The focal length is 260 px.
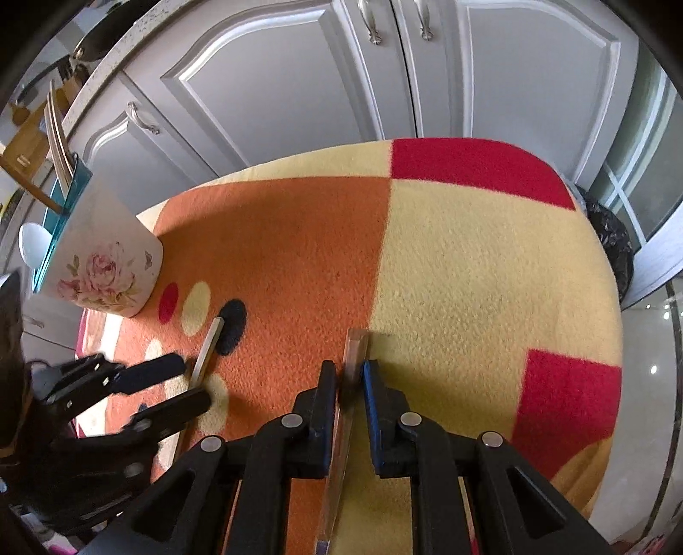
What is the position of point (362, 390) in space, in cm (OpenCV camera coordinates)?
(0.9, 4.2, 12.3)

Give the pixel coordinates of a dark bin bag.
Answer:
(611,239)

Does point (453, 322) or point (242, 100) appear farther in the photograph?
point (242, 100)

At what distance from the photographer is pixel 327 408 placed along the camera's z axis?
0.288ft

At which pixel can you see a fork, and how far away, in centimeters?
(354, 354), 12.3 centimeters

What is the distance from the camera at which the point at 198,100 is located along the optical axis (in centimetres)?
31.2

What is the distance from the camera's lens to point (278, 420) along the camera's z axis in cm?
7.9

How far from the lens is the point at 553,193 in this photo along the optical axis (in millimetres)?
123

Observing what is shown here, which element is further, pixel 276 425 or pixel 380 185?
pixel 380 185

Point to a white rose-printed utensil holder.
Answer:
[107, 265]

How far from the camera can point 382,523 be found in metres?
0.097

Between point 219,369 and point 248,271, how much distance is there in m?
0.068

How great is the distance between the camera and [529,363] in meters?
0.103

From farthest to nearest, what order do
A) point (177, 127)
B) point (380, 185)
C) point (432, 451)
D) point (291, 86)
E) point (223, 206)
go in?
point (177, 127) > point (291, 86) > point (223, 206) > point (380, 185) > point (432, 451)

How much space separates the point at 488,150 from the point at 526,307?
0.120m

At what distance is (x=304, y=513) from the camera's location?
0.108m

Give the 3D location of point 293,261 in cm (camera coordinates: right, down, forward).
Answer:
(-3.2, -2.6, 16.0)

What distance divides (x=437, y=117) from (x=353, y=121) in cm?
14.8

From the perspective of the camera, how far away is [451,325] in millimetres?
121

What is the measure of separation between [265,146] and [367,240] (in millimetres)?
436
